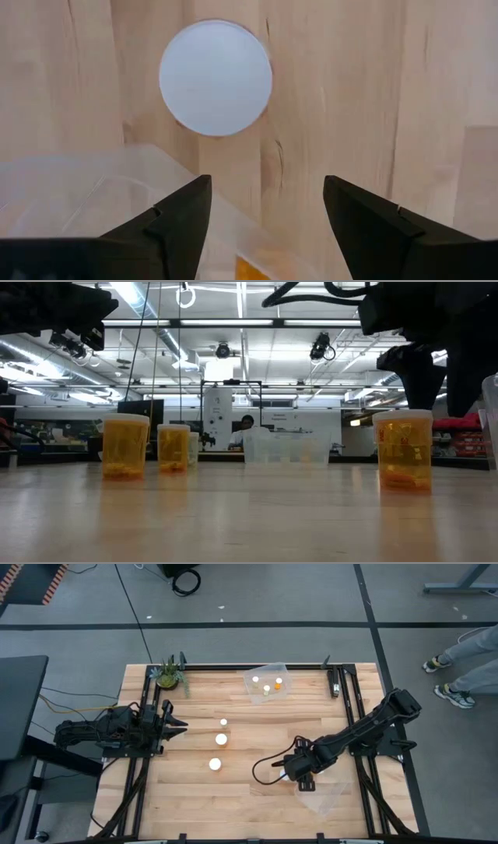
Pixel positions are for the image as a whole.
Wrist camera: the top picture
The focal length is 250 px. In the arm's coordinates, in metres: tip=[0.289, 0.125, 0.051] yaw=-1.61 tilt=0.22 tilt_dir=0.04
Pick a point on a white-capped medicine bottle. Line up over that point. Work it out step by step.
White-capped medicine bottle: pixel (216, 77)
Spot straight below the gripper: (264, 156)
Offset right in the image ~ -0.023 m
Offset up in the image ~ 0.044 m
Image right, in the arm's axes = (cos(yaw), sin(yaw)) = (cos(-1.61), sin(-1.61)) = (-0.039, -0.999)
Image up, in the arm's axes = (-sin(yaw), cos(yaw)) = (0.999, -0.039)
Move = offset right * image right + offset up * image up = -0.023 * (-0.039, -0.999) + 0.044 * (0.999, -0.039) = (0.045, 0.021) m
New position = tip + move = (0.289, 0.125) + (0.045, 0.021) = (0.334, 0.146) m
Length of the move = sqrt(0.045**2 + 0.021**2) = 0.050 m
Lined up already (within 0.02 m)? 0.050 >= 0.02, so no
